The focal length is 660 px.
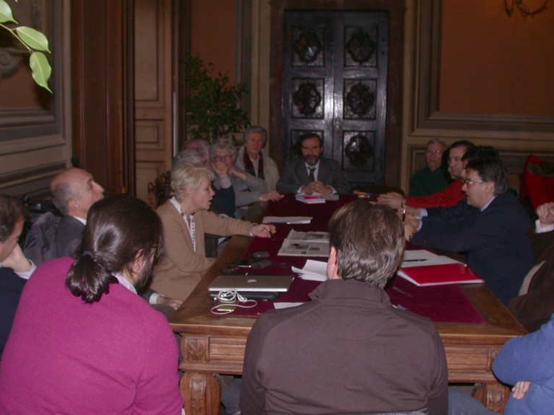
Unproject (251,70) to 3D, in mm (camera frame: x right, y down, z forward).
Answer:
(-297, -1571, 7547)

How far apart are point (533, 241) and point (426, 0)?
472 centimetres

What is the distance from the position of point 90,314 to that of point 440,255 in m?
1.91

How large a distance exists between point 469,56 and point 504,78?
1.50ft

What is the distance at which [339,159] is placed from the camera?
7707 mm

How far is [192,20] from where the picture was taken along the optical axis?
7.48 meters

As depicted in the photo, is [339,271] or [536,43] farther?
[536,43]

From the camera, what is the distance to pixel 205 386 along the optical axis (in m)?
2.13

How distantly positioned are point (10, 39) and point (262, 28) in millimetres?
4380

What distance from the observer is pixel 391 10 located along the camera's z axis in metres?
7.34

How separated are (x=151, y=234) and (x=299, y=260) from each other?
50.8 inches

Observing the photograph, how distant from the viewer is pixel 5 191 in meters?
3.51

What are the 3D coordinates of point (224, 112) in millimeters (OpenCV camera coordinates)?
(-546, -996, 6871)

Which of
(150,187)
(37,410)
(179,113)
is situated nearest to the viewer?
(37,410)

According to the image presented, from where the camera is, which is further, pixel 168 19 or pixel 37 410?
pixel 168 19

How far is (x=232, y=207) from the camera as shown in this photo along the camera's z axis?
4801mm

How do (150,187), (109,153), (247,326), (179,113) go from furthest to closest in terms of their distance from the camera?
(179,113), (150,187), (109,153), (247,326)

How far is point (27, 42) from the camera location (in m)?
0.88

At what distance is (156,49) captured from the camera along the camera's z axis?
678cm

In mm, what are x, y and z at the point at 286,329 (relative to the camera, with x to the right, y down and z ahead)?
(21, 279, 1501)

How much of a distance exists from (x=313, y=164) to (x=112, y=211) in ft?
13.8

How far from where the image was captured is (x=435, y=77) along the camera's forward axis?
24.2 ft

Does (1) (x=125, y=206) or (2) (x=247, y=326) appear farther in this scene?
(2) (x=247, y=326)
